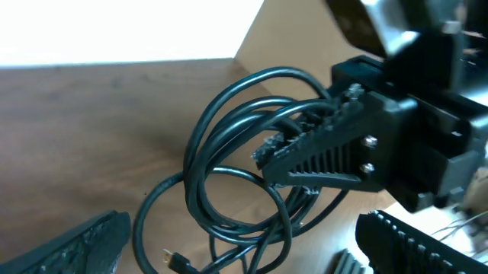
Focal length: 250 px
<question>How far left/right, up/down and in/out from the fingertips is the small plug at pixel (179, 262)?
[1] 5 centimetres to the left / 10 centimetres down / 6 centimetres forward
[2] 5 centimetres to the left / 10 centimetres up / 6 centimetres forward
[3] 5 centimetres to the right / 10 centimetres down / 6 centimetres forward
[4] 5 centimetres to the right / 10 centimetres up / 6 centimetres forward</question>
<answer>[1] 5 centimetres to the left / 10 centimetres down / 6 centimetres forward</answer>
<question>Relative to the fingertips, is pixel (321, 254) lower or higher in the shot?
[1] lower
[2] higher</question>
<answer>[1] lower</answer>
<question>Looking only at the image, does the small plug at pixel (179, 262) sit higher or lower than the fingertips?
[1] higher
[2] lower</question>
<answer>[2] lower</answer>
